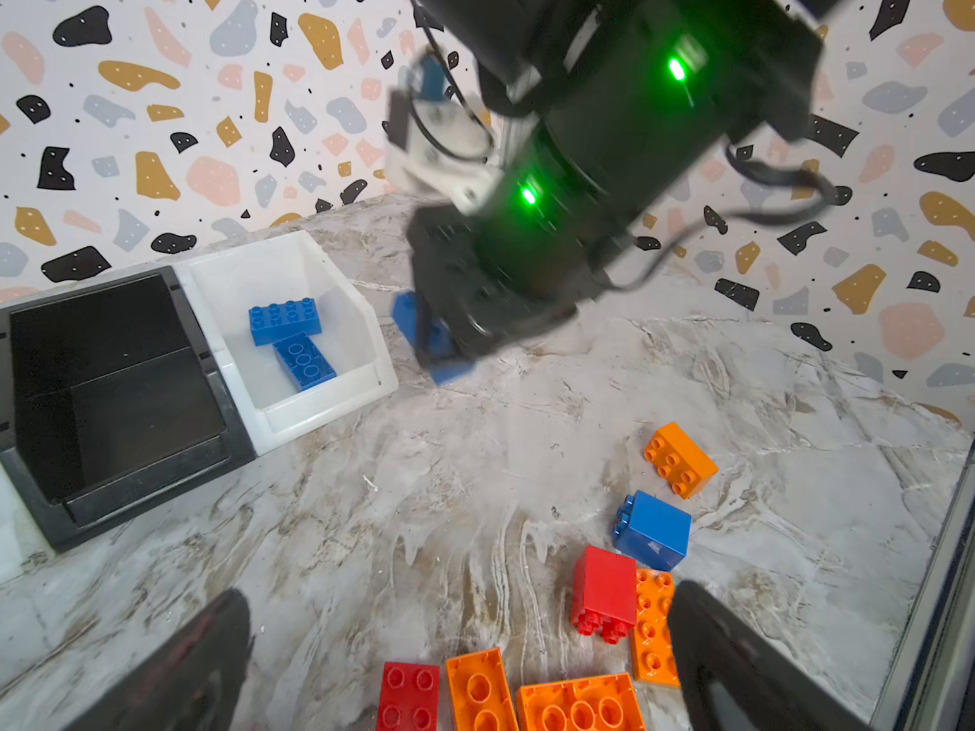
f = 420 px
[INFO] Euclidean distance to the blue cube lego @ (652, 527) from fingertips: 0.24 m.
[INFO] the red lego @ (606, 574) side-to-side offset from the fingertips: Right 0.10 m.
[INFO] the black bin @ (118, 424) range from camera: 0.35 m.
[INFO] fingertip-to-black bin @ (118, 424) lateral offset: Left 0.27 m.
